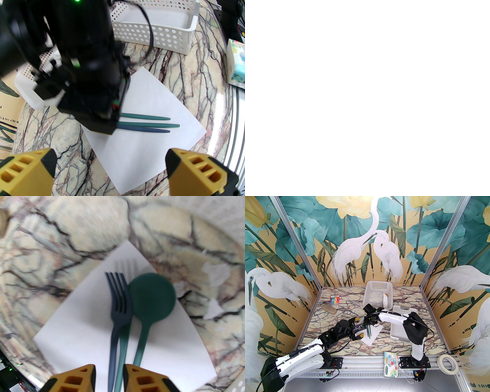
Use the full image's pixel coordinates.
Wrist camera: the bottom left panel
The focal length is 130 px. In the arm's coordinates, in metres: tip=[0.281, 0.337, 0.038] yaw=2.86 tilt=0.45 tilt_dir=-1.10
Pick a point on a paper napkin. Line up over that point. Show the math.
Paper napkin: at (76, 329)
Where the gripper would land: (123, 339)
Gap right in the image ≈ -0.055 m
Gap up in the image ≈ 0.002 m
Image right, in the arm's axes = (cos(yaw), sin(yaw)) = (cos(2.86), sin(2.86)) = (-0.961, 0.278)
Image up, in the arm's axes = (-sin(yaw), cos(yaw)) = (-0.278, -0.961)
Move = gap right * image right + gap up * image up = -0.055 * (-0.961, 0.278) + 0.002 * (-0.278, -0.961) = (0.052, -0.017) m
Goal = tip + move = (0.281, 0.337) + (0.052, -0.017) = (0.333, 0.320) m
Distance to move = sqrt(0.052^2 + (-0.017)^2) = 0.055 m
Lined up before moving (within 0.02 m)? 0.055 >= 0.02, so no
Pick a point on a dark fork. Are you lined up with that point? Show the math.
Dark fork: at (118, 299)
Where the gripper would land: (123, 339)
Gap right in the image ≈ -0.005 m
Gap up in the image ≈ 0.041 m
Image right, in the arm's axes = (cos(yaw), sin(yaw)) = (cos(2.86), sin(2.86)) = (-0.961, 0.278)
Image up, in the arm's axes = (-sin(yaw), cos(yaw)) = (-0.278, -0.961)
Move = gap right * image right + gap up * image up = -0.005 * (-0.961, 0.278) + 0.041 * (-0.278, -0.961) = (-0.007, -0.041) m
Goal = tip + move = (0.281, 0.337) + (-0.007, -0.041) = (0.274, 0.296) m
Distance to move = sqrt((-0.007)^2 + (-0.041)^2) = 0.042 m
Lined up (within 0.02 m)? 0.042 >= 0.02, so no
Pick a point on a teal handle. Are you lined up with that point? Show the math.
Teal handle: at (122, 349)
Where the gripper would land: (123, 339)
Gap right in the image ≈ 0.000 m
Gap up in the image ≈ -0.011 m
Image right, in the arm's axes = (cos(yaw), sin(yaw)) = (cos(2.86), sin(2.86)) = (-0.961, 0.278)
Image up, in the arm's axes = (-sin(yaw), cos(yaw)) = (-0.278, -0.961)
Move = gap right * image right + gap up * image up = 0.000 * (-0.961, 0.278) + (-0.011) * (-0.278, -0.961) = (0.003, 0.011) m
Goal = tip + move = (0.281, 0.337) + (0.003, 0.011) = (0.284, 0.348) m
Distance to move = sqrt(0.003^2 + 0.011^2) = 0.011 m
Lined up (within 0.02 m)? 0.011 < 0.02, so yes
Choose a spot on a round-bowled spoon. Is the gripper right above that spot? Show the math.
Round-bowled spoon: at (153, 295)
Where the gripper would land: (123, 339)
Gap right in the image ≈ 0.025 m
Gap up in the image ≈ 0.047 m
Image right, in the arm's axes = (cos(yaw), sin(yaw)) = (cos(2.86), sin(2.86)) = (-0.961, 0.278)
Image up, in the arm's axes = (-sin(yaw), cos(yaw)) = (-0.278, -0.961)
Move = gap right * image right + gap up * image up = 0.025 * (-0.961, 0.278) + 0.047 * (-0.278, -0.961) = (-0.037, -0.038) m
Goal = tip + move = (0.281, 0.337) + (-0.037, -0.038) = (0.244, 0.299) m
Distance to move = sqrt((-0.037)^2 + (-0.038)^2) = 0.053 m
Lined up (within 0.02 m)? 0.053 >= 0.02, so no
